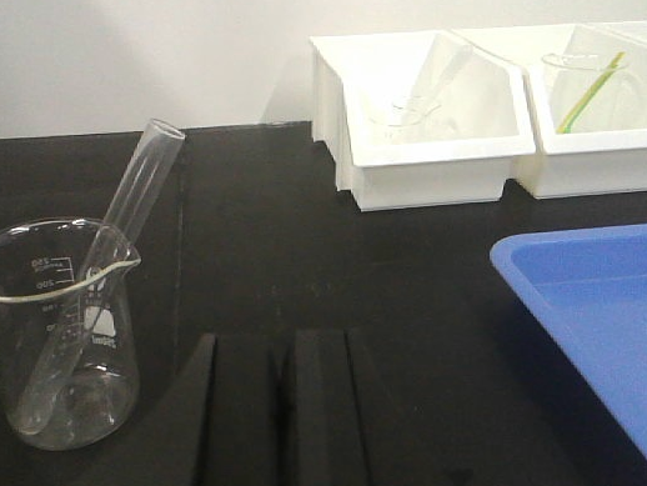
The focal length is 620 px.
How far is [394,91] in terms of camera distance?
710 mm

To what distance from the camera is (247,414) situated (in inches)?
3.50

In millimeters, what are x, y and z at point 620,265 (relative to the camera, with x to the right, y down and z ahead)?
(207, 15, 455)

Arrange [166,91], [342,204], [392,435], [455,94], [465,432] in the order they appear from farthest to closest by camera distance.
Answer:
[166,91] → [455,94] → [342,204] → [465,432] → [392,435]

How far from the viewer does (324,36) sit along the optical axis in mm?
729

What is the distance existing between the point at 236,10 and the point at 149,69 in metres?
0.123

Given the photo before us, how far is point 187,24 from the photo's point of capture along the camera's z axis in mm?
693

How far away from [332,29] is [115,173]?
307 mm

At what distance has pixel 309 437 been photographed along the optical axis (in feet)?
0.271

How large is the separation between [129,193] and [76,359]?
0.285 ft

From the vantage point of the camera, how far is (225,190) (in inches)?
23.18

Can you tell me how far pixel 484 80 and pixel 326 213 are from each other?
19.2cm

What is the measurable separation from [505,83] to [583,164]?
0.099m

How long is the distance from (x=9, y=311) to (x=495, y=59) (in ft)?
1.531

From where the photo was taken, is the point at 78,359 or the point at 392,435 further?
the point at 78,359

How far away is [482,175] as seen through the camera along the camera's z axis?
0.548 m

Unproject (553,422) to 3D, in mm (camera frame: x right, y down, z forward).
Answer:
(121, 95, 342)

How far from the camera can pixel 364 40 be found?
680 mm

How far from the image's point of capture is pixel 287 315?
0.419 m

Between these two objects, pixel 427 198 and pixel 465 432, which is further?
pixel 427 198

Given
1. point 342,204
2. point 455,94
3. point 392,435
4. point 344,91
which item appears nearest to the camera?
point 392,435

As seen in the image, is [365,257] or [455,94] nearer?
[365,257]

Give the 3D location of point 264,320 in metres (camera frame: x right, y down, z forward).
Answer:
(-0.040, 0.052, 0.413)
